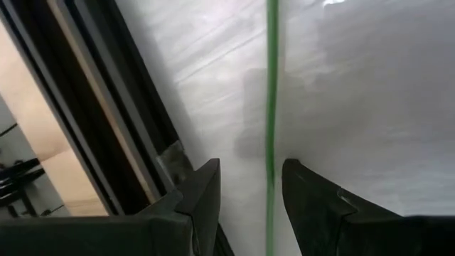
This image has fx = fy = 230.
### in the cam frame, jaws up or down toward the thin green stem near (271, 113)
up

